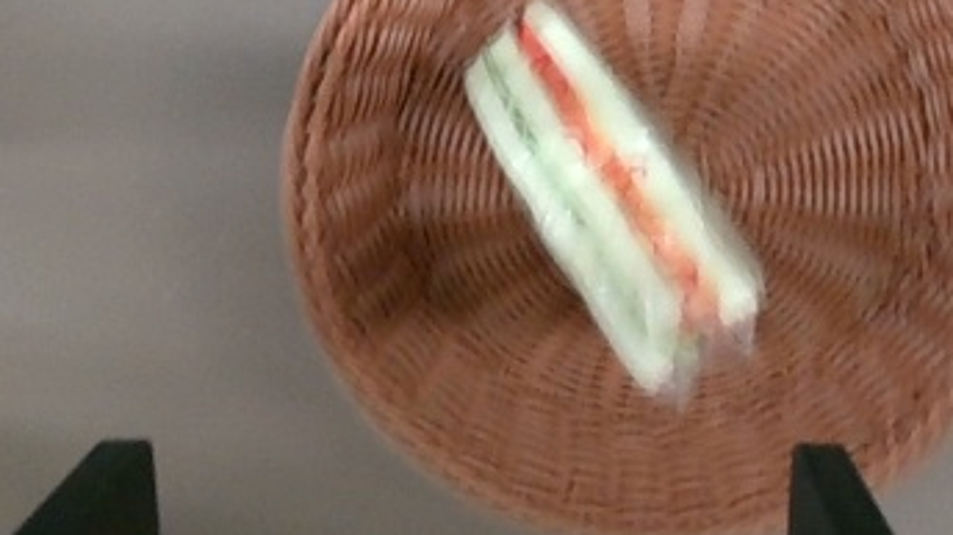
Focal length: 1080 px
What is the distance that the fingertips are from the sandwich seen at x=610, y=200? 207 millimetres
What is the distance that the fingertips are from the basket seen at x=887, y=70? 316 millimetres
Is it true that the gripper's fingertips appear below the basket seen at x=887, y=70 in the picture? yes
